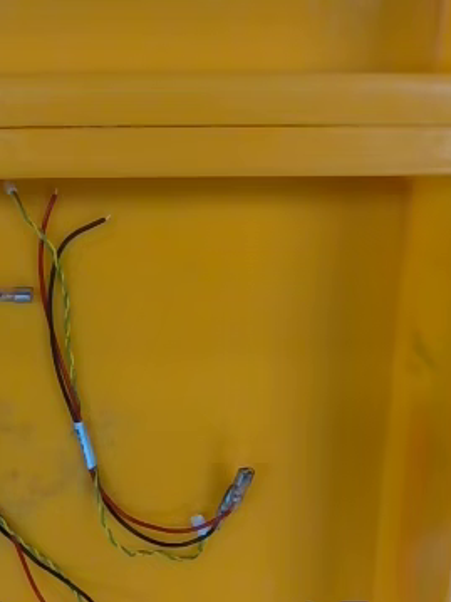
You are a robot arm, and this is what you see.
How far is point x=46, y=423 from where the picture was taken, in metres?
0.289 metres.
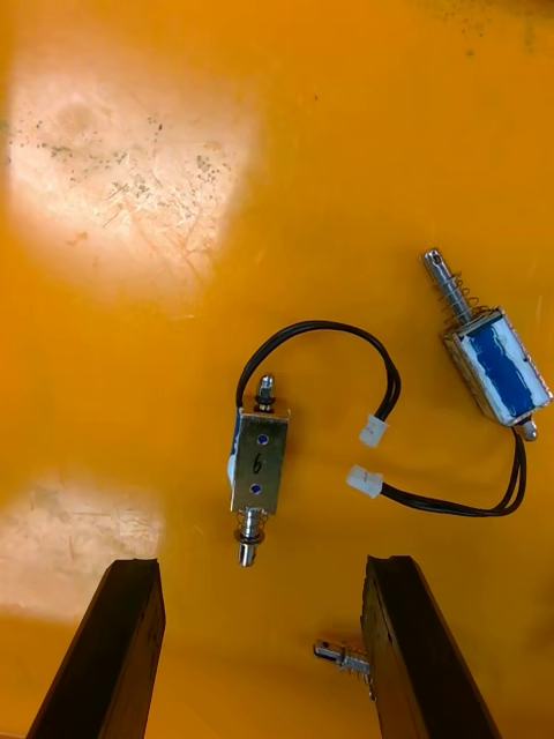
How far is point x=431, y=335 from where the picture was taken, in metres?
0.133 metres.
